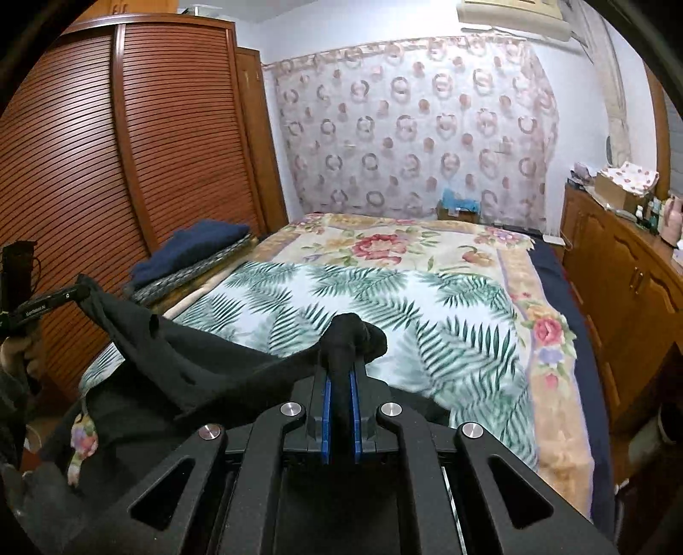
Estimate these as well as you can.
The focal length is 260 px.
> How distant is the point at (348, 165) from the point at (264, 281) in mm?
about 1946 mm
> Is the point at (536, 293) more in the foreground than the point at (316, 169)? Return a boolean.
true
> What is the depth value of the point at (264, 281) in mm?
about 412 mm
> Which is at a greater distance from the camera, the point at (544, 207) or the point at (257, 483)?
the point at (544, 207)
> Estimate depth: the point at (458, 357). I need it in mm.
about 237 mm
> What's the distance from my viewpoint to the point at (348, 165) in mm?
about 2048 mm
